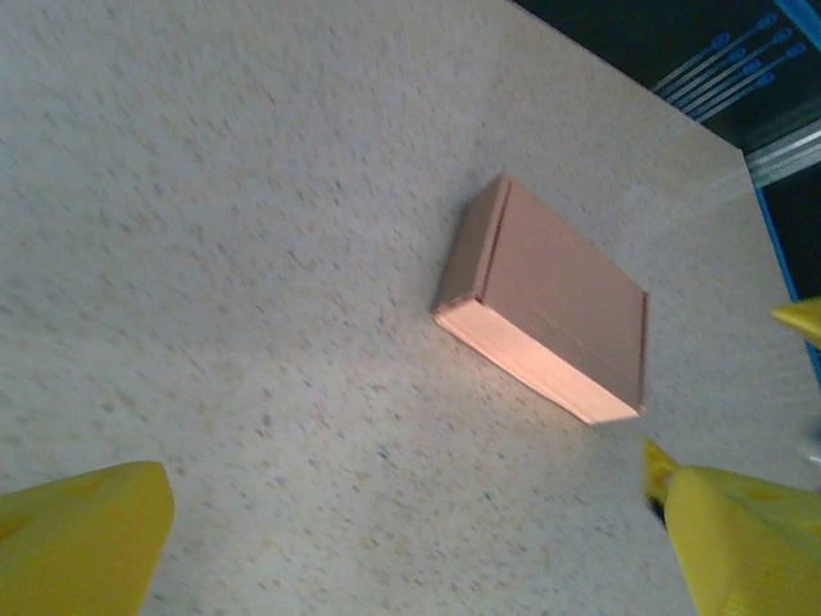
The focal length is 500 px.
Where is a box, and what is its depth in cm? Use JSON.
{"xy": [531, 295], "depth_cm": 29.6}
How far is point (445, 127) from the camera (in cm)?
36.8
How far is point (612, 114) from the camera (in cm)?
53.3
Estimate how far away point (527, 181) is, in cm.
40.6
